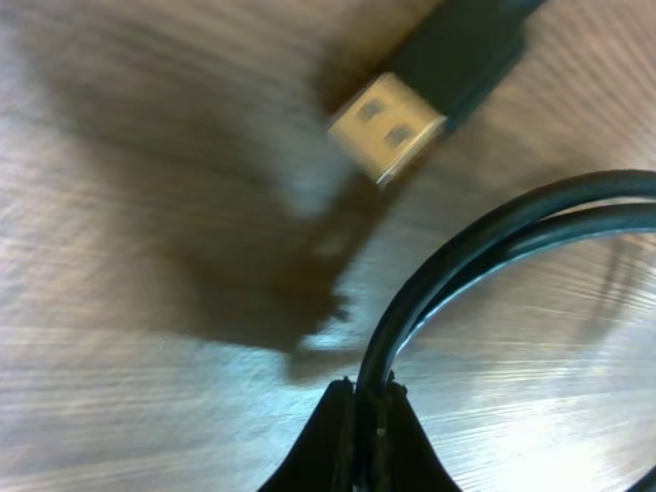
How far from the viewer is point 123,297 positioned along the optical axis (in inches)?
2.93

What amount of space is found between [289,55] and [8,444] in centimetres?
8.0

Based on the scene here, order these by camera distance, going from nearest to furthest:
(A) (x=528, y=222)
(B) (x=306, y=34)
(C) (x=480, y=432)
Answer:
(B) (x=306, y=34), (A) (x=528, y=222), (C) (x=480, y=432)

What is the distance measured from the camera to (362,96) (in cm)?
6.9

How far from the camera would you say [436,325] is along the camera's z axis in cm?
11.9

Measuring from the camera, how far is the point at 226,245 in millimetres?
77

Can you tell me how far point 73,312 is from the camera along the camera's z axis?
7.2cm

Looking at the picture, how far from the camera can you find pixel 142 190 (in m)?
0.066

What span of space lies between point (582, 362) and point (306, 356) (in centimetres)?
15.4

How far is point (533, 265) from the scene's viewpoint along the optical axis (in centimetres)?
12.6

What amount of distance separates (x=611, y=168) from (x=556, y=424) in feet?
0.539

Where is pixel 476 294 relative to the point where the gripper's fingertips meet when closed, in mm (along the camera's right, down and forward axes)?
(34, -21, 25)

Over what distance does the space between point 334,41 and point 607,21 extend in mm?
63

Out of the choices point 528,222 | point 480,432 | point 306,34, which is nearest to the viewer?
point 306,34

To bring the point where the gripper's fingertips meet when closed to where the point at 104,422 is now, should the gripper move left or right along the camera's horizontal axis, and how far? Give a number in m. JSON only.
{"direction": "left", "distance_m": 0.050}

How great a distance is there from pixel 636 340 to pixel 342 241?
204mm

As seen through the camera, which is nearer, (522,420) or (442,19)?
(442,19)

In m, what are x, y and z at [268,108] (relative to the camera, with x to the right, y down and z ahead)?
(-0.009, -0.021, 0.067)

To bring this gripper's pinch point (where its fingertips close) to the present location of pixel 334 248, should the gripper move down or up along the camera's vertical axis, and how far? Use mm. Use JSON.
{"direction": "up", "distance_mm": 34}

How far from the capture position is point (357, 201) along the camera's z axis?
8.4 centimetres

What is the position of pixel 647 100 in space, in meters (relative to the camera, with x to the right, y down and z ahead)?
(0.083, -0.038, 0.108)

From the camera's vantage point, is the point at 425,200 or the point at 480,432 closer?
the point at 425,200

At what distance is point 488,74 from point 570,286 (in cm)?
9.9

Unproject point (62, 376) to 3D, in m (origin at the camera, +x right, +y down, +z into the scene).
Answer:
(-0.044, 0.022, 0.078)

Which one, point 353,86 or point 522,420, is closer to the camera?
point 353,86

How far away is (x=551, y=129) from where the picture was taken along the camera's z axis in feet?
0.318

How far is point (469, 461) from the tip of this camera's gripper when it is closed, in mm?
127
